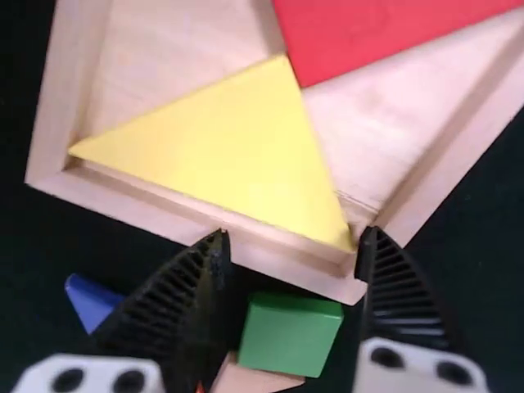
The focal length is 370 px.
After flipping this image so left swaps with right, is the square wooden tray @ (x=404, y=123) on the left or right?
1: right 2: left
Answer:
2
If you convert top-origin pixel y to y-up coordinates using y' = height - y, which has the smaller y', the yellow triangle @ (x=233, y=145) or the green square?
1: the yellow triangle 2: the green square
Answer:
2
Using top-left origin pixel coordinates, which of the green square or the yellow triangle has the minimum vertical coordinate?
1: the yellow triangle 2: the green square
Answer:
1
